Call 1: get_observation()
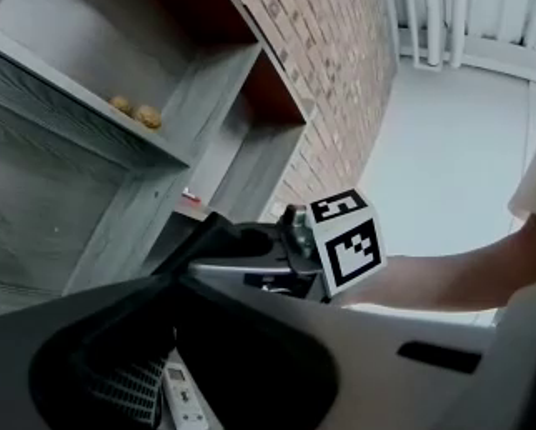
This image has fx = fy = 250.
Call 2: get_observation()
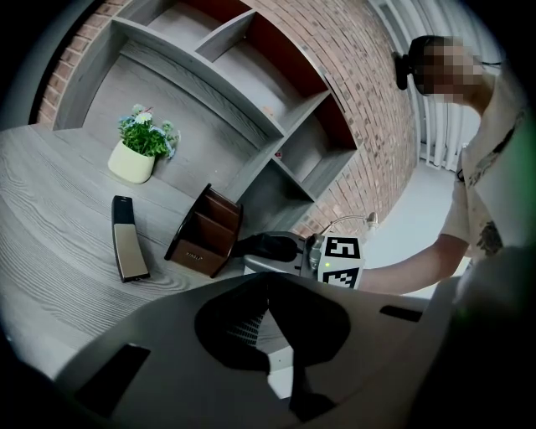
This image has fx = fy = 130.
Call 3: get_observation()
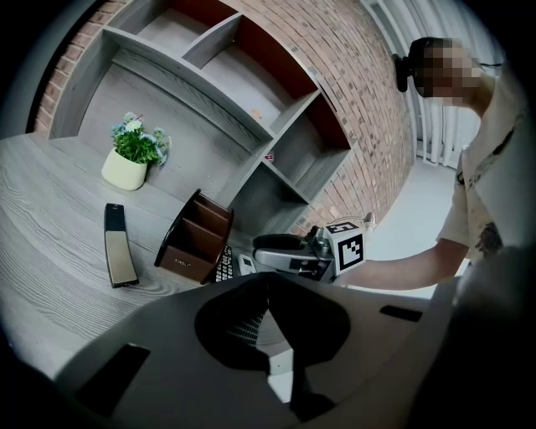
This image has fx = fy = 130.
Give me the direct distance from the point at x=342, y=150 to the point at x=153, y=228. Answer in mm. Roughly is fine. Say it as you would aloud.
six hundred fifty-five millimetres
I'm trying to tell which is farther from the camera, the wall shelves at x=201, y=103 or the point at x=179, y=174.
the point at x=179, y=174
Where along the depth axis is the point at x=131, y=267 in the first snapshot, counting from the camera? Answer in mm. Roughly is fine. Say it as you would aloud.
three hundred eighteen millimetres
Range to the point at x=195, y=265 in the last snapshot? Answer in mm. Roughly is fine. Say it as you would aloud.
one hundred ninety-six millimetres
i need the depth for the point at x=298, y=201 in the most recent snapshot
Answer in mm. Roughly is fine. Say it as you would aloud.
four hundred ninety-one millimetres
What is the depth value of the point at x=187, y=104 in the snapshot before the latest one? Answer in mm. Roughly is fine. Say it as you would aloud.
two hundred sixty-seven millimetres
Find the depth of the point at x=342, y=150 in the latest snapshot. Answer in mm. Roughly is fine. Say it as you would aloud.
four hundred thirty-three millimetres
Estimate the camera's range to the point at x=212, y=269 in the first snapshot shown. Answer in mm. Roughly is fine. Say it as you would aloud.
two hundred thirty-five millimetres
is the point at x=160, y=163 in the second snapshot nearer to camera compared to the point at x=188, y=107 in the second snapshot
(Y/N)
N
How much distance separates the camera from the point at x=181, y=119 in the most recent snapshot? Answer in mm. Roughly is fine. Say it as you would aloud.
two hundred eighty-five millimetres
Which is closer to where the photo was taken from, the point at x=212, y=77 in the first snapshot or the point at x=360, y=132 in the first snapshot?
the point at x=212, y=77 in the first snapshot
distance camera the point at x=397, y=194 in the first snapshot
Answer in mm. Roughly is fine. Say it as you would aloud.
one thousand eight hundred sixteen millimetres
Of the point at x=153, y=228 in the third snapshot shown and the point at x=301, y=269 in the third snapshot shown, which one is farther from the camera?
the point at x=153, y=228 in the third snapshot shown
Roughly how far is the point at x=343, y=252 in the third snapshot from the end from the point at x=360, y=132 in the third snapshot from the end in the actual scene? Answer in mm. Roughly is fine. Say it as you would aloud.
one thousand three hundred eighty-nine millimetres
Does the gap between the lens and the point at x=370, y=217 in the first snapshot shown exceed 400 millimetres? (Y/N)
N
